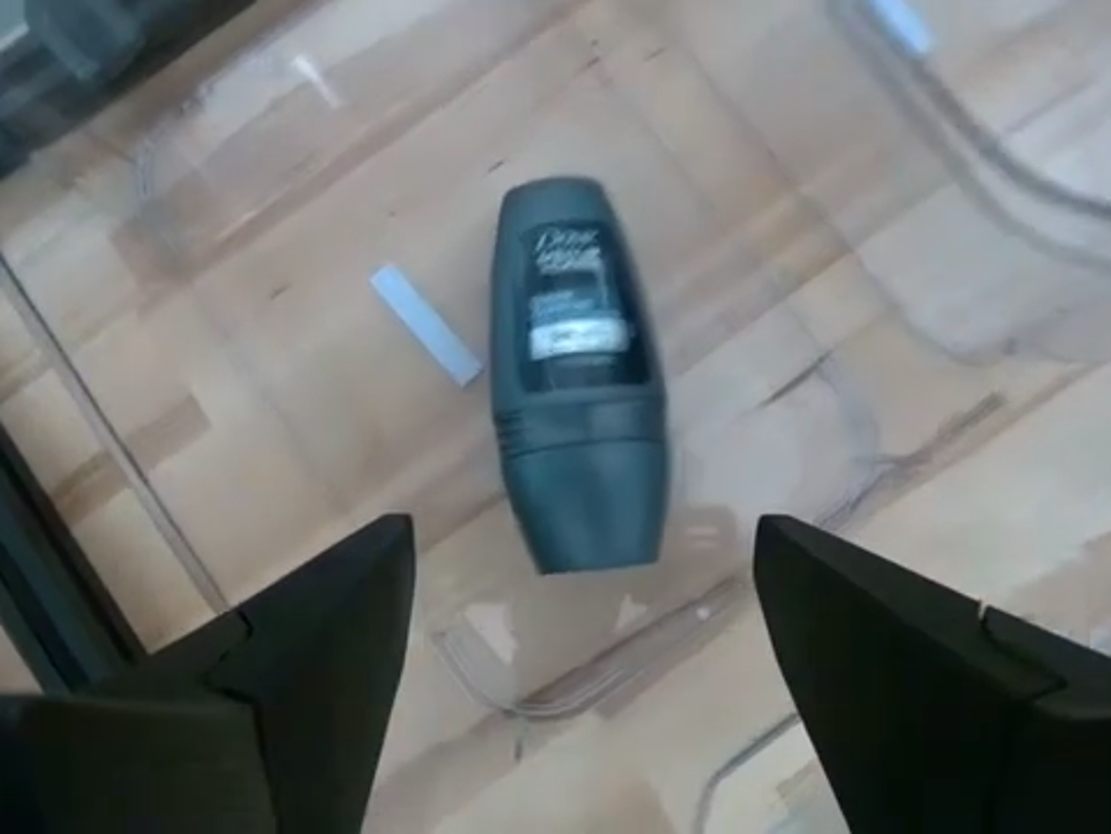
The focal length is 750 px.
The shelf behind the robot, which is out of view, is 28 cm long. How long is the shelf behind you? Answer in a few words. 28 cm
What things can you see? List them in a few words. Roll-on deodorant, clear plastic container, gripper fingers, wooden surface
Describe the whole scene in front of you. A dark roll-on bottle with a Dove label lies in what looks like a clear plastic container over a light wood surface. My two dark gripper fingers reach in from the bottom corners. Shiny reflections and clear plastic edges show around the bottle.
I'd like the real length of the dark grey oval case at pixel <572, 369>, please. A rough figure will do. It's about 11cm long.
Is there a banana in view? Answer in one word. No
